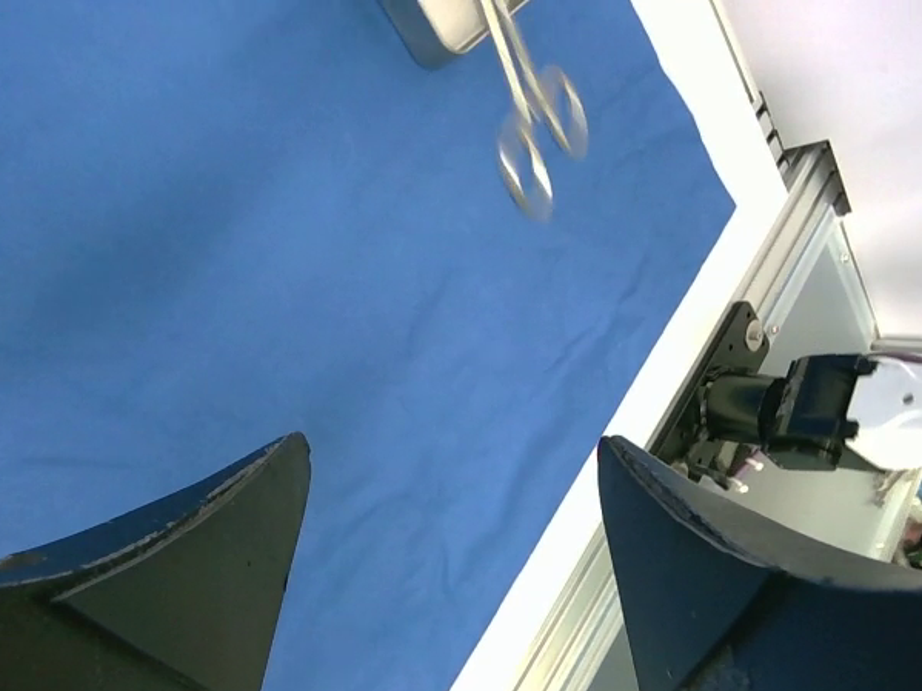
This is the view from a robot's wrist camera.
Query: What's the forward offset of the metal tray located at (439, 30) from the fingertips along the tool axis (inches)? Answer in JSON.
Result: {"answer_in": 11.3}
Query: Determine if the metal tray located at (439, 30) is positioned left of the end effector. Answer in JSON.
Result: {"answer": true}
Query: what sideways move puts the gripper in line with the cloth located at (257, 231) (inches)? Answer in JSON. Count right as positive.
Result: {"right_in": -4.1}
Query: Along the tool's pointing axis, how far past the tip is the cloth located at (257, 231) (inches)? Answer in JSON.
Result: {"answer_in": 6.3}
